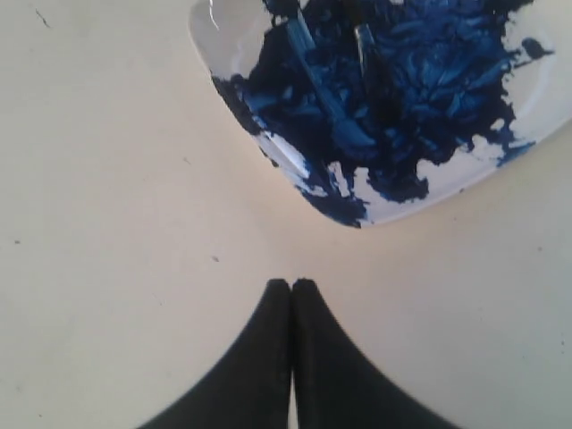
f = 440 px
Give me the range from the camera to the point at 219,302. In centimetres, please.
26.2
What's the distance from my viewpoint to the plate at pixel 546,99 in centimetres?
28.3
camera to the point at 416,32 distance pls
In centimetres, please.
32.2
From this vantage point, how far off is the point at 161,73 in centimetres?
34.4
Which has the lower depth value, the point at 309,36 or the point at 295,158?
point at 295,158
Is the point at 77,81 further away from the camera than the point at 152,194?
yes
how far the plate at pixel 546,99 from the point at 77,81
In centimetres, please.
33.8
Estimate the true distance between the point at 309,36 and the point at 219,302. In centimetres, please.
20.7
